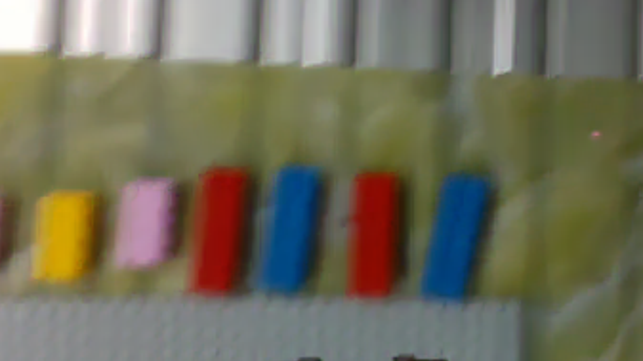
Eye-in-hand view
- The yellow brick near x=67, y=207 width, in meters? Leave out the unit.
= 0.021
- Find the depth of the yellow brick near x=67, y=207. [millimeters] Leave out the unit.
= 317
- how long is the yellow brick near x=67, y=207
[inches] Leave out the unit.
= 1.3
